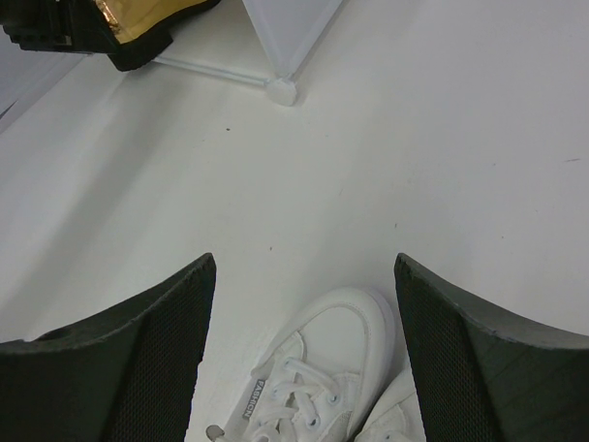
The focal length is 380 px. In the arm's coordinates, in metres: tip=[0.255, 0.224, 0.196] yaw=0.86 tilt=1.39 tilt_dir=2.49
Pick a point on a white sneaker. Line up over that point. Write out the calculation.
White sneaker: pixel (315, 384)
Where the gripper would land: (357, 333)
Gap right in the image: about -0.028 m
Gap up in the image: about -0.033 m
Image right, in the arm's axes = (cos(yaw), sin(yaw)) = (cos(0.86), sin(0.86)) = (0.652, 0.758)
Image up, in the arm's axes = (-sin(yaw), cos(yaw)) = (-0.758, 0.652)
Move = gap right * image right + gap up * image up = -0.028 * (0.652, 0.758) + (-0.033) * (-0.758, 0.652) = (0.007, -0.043) m
New position = tip + move = (0.255, 0.224) + (0.007, -0.043) = (0.262, 0.181) m
Distance to move = sqrt(0.007^2 + (-0.043)^2) = 0.044 m
Lined up already (within 0.02 m)? 0.044 >= 0.02, so no
